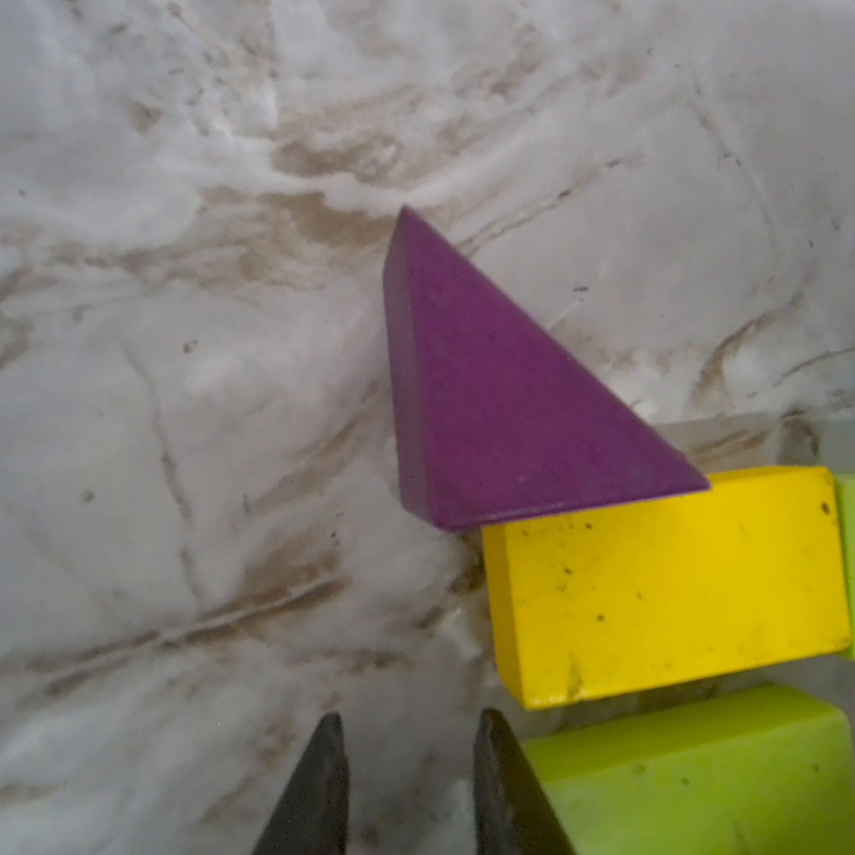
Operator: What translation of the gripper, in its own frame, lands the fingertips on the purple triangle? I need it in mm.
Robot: 15 mm to the right, 53 mm up and 3 mm forward
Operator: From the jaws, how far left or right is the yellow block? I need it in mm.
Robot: 42 mm to the right
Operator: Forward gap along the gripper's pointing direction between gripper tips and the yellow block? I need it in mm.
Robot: 8 mm
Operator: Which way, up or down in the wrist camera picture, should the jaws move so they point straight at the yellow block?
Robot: Up
